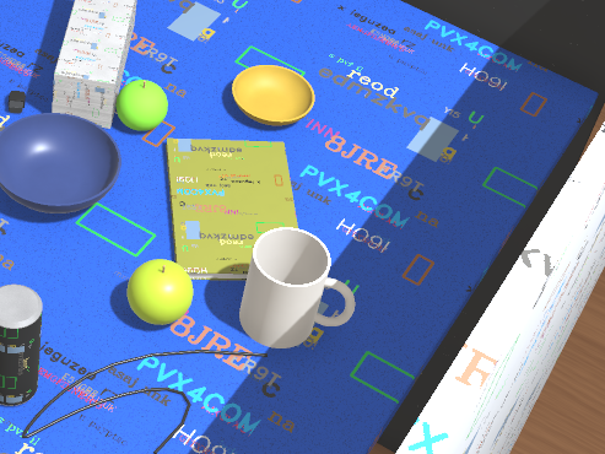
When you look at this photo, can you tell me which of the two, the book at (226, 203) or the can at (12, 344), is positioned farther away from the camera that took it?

The book.

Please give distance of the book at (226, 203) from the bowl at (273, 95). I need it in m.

0.21 meters.

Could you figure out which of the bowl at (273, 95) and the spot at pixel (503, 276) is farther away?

The spot at pixel (503, 276).

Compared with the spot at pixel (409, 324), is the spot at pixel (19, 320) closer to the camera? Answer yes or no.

Yes.

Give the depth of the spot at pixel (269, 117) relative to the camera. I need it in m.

1.72 meters.

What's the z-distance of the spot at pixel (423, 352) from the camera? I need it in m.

1.52 meters.

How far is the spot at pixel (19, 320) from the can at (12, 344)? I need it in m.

0.03 meters.

